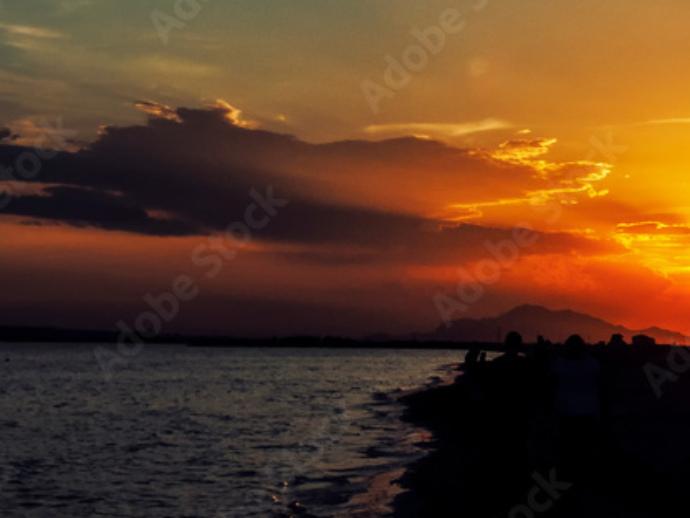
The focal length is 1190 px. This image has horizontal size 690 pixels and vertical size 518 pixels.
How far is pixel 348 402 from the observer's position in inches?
2990

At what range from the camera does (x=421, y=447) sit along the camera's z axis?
133 ft

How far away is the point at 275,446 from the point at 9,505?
632 inches

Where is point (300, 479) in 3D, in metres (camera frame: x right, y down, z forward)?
(-1.17, 5.69, 31.10)

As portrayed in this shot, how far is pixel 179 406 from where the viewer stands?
69.5m

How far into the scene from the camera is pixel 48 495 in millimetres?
28577

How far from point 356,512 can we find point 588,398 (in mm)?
7918

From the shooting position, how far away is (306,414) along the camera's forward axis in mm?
61569

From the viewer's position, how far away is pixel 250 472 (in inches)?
1302

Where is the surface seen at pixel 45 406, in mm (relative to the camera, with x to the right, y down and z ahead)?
(-17561, 8605, 69987)

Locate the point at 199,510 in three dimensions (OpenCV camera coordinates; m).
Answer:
(-3.12, 5.36, 25.64)

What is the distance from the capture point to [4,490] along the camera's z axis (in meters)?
29.5

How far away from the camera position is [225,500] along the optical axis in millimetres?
27074

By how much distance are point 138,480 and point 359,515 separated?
9.96 m

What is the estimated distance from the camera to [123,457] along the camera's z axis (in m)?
38.1
